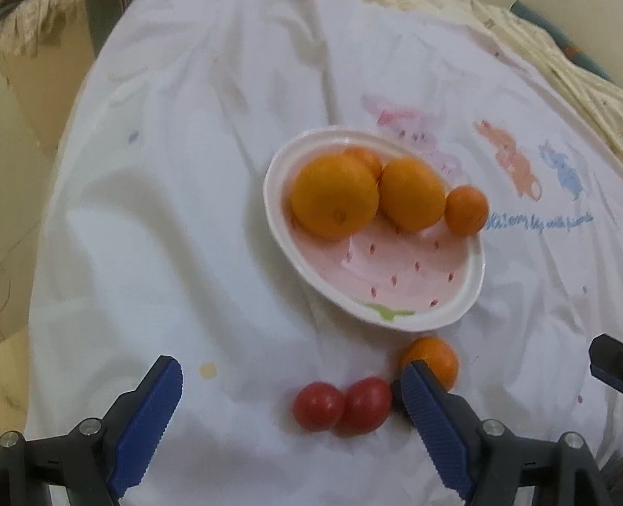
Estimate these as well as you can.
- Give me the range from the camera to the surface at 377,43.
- 43.3 centimetres
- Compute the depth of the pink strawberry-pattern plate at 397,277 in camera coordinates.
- 24.9 centimetres
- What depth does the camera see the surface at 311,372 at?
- 18.6 centimetres
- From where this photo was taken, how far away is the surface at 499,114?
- 42.5 centimetres
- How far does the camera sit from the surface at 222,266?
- 19.1 centimetres
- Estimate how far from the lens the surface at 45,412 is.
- 13.0 centimetres
